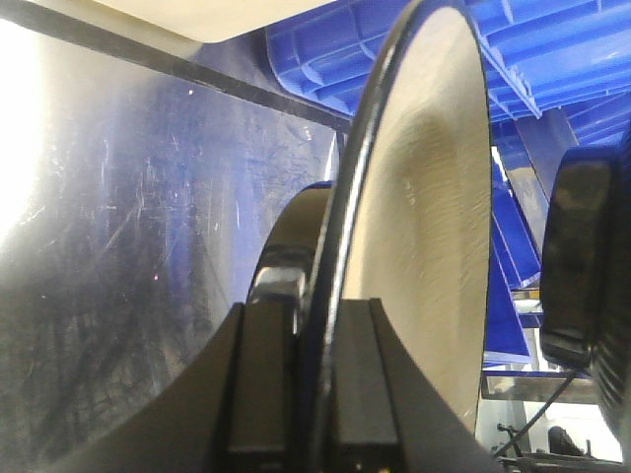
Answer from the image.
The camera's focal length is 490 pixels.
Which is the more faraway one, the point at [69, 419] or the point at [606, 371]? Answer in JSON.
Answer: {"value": "point at [69, 419]"}
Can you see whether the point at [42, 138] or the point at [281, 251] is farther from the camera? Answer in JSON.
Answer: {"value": "point at [42, 138]"}
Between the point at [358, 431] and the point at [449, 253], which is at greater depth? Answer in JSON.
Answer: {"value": "point at [449, 253]"}
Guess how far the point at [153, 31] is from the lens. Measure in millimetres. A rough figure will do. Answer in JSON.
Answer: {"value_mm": 299}
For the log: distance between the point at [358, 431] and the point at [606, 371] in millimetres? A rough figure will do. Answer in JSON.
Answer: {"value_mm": 130}
